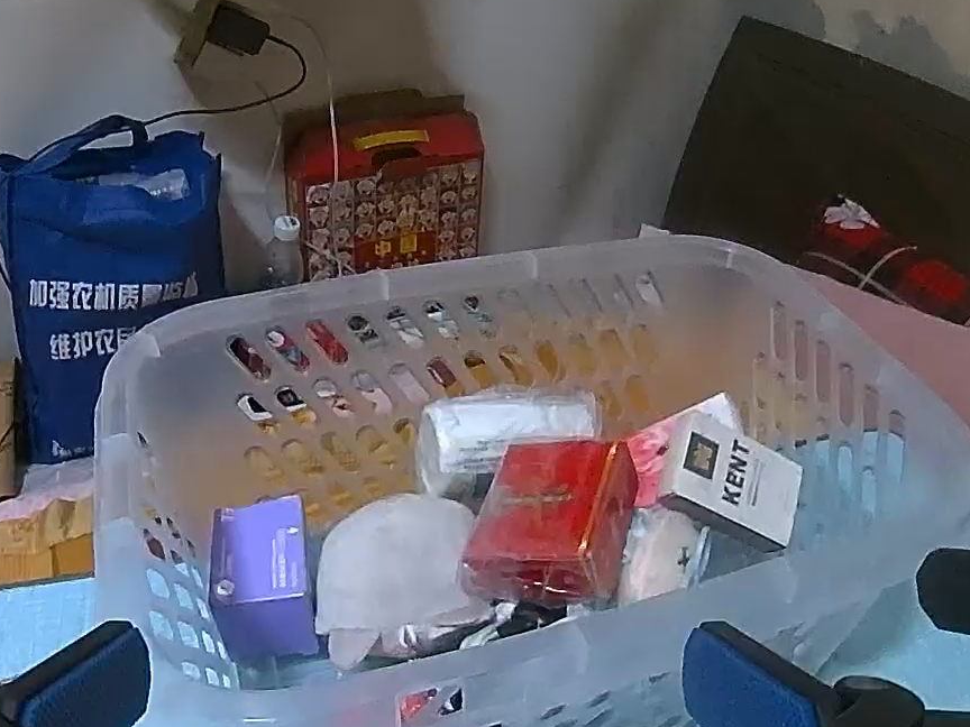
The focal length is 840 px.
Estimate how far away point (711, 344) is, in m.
0.363
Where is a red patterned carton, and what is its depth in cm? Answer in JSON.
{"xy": [387, 192], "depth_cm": 102.5}
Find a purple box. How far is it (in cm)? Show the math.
Position in the image: (261, 563)
Endpoints: (254, 504), (269, 659)
Span in pixels = √((269 − 254)² + (659 − 504)²) = 156 px
Physical span ≈ 6.2 cm
Distance = focal length × physical span / span in pixels = 840 × 6.2 / 156 = 33.4 cm
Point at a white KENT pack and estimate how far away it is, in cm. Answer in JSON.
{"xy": [735, 482], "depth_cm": 29.5}
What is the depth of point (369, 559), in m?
0.294
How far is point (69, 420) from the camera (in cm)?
88.2
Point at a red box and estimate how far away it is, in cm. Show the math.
Position in the image: (548, 517)
Endpoints: (480, 510), (628, 529)
Span in pixels = √((628 − 480)² + (529 − 510)²) = 149 px
Physical span ≈ 5.2 cm
Distance = focal length × physical span / span in pixels = 840 × 5.2 / 149 = 29.3 cm
